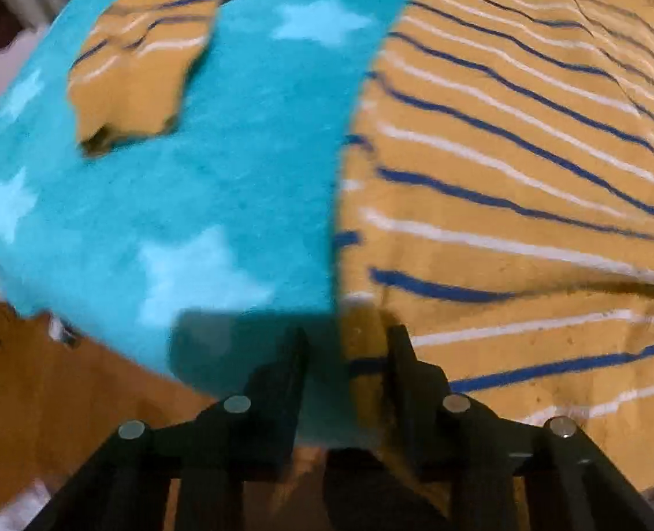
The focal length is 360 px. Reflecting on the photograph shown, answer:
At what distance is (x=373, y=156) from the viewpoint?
0.140m

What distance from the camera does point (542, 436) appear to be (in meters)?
0.064

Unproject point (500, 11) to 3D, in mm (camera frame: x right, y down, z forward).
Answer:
(112, -165, 168)

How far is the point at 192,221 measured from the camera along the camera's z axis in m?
0.146

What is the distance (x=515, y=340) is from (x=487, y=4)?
210 millimetres

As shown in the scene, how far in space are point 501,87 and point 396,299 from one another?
0.408ft

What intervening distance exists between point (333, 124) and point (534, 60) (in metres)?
0.130

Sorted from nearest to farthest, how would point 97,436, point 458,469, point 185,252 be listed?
point 458,469, point 185,252, point 97,436

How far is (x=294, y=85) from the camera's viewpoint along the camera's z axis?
0.530 ft

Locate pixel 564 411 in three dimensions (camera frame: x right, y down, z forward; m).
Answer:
(0.093, 0.060, 0.110)

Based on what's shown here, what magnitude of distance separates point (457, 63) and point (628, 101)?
0.117 meters

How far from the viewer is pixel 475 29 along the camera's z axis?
6.42 inches

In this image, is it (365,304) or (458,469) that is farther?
(365,304)

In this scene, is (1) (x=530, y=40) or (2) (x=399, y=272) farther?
(1) (x=530, y=40)

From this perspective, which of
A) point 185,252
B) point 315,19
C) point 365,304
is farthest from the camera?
point 315,19

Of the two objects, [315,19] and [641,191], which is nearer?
[641,191]

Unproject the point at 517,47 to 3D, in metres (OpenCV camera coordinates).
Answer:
(0.111, -0.128, 0.158)

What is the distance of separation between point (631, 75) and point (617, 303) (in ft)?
0.572

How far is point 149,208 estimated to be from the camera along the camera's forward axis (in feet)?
0.488

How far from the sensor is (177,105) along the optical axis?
0.155 metres

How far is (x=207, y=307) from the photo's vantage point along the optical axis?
137 mm

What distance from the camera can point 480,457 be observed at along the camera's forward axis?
58mm

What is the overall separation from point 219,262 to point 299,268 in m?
0.033
